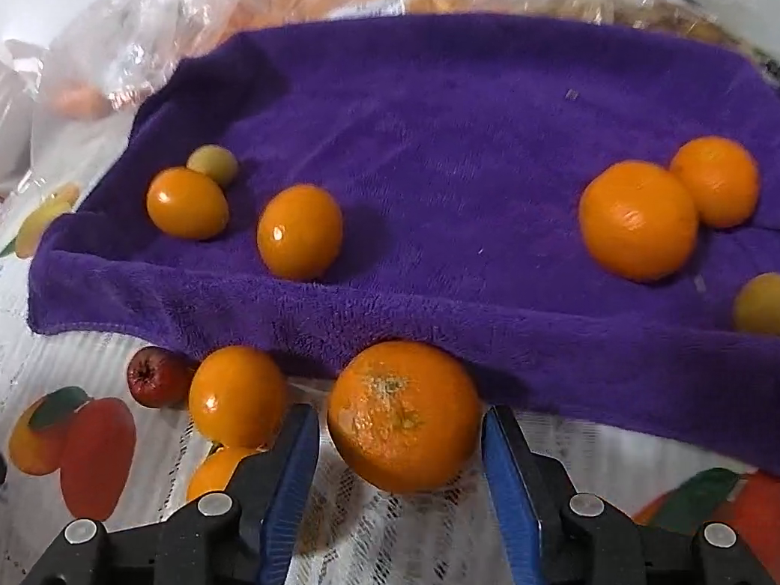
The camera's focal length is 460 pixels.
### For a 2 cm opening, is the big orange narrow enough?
No

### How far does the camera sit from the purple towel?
It's 20.4 cm away.

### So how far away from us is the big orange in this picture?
10.7 cm or so.

